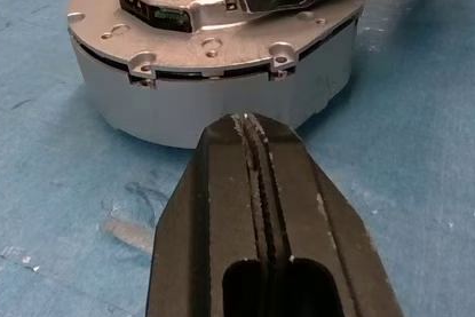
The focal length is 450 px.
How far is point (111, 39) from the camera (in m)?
0.126
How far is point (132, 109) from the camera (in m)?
0.129
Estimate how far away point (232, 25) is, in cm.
12.5
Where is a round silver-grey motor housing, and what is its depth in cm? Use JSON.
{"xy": [173, 61], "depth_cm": 11.5}
